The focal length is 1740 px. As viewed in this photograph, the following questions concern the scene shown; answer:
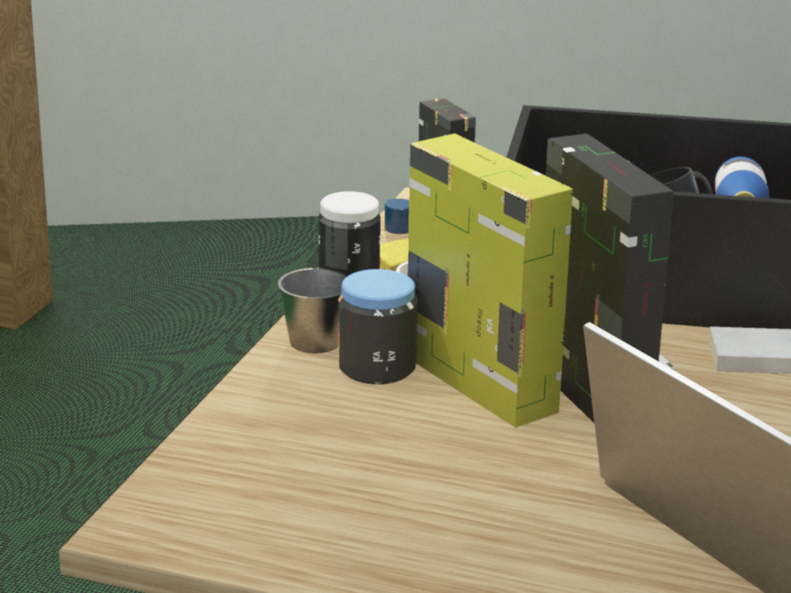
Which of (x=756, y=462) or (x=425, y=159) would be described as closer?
(x=756, y=462)

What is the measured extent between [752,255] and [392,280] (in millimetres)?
445

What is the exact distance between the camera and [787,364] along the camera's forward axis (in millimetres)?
2013

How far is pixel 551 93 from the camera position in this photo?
15.705 feet

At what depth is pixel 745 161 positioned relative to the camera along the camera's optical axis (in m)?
2.235

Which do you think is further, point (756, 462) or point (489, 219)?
point (489, 219)

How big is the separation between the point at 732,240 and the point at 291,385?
55.8 cm

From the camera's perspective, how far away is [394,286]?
1.961 m

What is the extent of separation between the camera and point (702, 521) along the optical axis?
1.649 meters

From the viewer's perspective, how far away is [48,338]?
411.6cm

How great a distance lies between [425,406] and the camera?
1.931 metres

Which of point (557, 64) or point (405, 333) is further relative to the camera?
point (557, 64)

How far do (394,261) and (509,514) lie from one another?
58.3cm

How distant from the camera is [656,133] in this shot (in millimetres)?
2337

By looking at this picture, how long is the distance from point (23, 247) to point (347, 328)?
2.325m

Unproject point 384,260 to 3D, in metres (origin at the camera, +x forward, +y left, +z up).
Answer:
(2.240, 0.014, 0.046)

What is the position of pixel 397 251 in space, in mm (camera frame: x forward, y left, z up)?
(2266, -3, 59)

